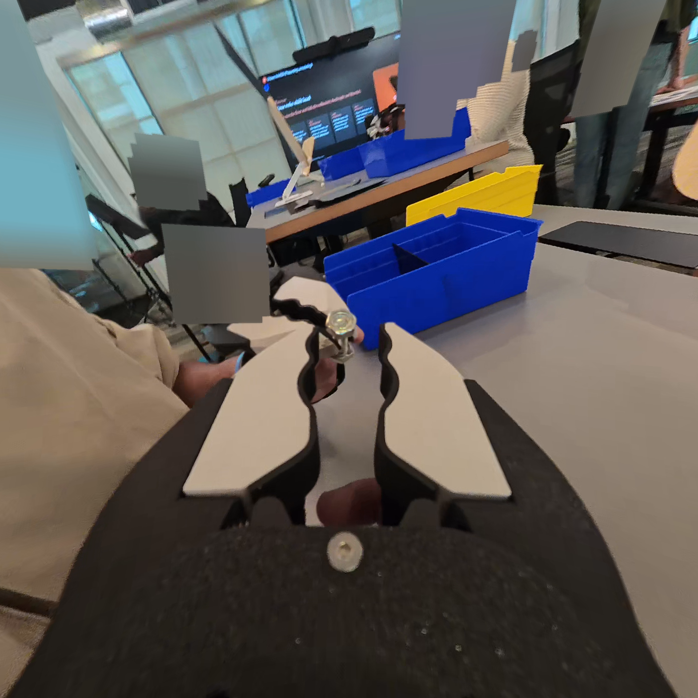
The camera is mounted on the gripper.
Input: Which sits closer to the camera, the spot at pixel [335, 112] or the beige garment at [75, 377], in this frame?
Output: the beige garment at [75, 377]
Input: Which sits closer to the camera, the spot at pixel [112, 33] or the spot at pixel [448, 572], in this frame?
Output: the spot at pixel [448, 572]
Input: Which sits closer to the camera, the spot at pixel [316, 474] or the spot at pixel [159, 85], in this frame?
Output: the spot at pixel [316, 474]
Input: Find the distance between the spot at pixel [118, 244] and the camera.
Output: ~358 cm
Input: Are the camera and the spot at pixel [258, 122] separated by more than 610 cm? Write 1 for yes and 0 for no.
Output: 0
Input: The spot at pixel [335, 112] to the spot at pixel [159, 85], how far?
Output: ~232 cm
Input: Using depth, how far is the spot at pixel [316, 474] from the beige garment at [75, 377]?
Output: ~29 cm
